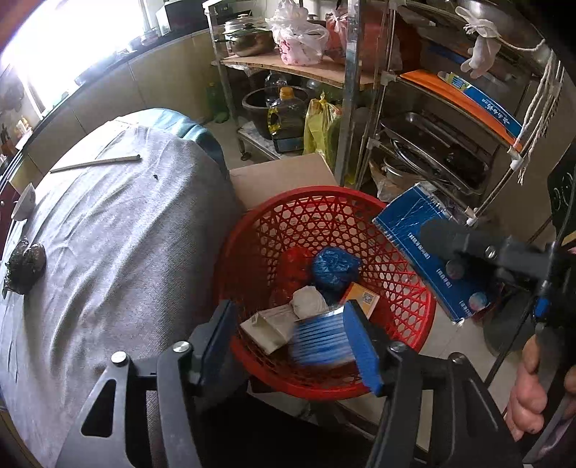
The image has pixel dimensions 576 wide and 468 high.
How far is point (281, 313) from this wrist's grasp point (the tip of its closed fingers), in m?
0.147

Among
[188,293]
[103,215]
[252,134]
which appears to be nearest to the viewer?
[188,293]

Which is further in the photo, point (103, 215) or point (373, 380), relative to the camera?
point (103, 215)

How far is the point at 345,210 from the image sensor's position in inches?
11.17

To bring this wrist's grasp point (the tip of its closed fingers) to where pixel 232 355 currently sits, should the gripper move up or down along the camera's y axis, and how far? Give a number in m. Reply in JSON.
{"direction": "down", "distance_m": 0.069}

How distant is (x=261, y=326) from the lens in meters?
0.222

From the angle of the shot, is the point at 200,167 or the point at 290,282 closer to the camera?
the point at 200,167

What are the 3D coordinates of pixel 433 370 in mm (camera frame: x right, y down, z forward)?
(55, 47, 61)

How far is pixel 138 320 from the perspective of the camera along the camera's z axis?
0.147 metres

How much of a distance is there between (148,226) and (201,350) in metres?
0.161

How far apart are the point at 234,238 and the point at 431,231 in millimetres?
195

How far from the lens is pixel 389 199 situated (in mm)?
565

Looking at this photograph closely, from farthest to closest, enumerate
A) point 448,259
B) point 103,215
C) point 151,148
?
point 151,148
point 103,215
point 448,259

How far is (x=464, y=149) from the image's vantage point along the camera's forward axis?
0.414m

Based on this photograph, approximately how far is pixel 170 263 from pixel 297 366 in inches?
6.77

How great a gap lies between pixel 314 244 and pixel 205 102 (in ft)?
4.770

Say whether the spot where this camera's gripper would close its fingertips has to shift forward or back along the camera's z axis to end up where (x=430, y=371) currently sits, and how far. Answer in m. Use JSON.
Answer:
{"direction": "back", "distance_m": 0.070}

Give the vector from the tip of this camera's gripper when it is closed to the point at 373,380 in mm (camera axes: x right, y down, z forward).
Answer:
(31, 13, -66)

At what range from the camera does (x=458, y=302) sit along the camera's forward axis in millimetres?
84

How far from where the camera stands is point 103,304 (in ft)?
0.501

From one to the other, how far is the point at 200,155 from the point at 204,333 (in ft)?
0.679

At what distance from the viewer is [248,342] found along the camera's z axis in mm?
205

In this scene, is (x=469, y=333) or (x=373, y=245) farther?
(x=469, y=333)

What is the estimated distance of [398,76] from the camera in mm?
298

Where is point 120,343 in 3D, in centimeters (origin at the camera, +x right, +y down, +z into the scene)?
(-14.5, 8.4, 13.8)

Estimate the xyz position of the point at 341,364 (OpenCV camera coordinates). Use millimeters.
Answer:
(59, 128, 213)

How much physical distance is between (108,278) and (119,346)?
71 millimetres
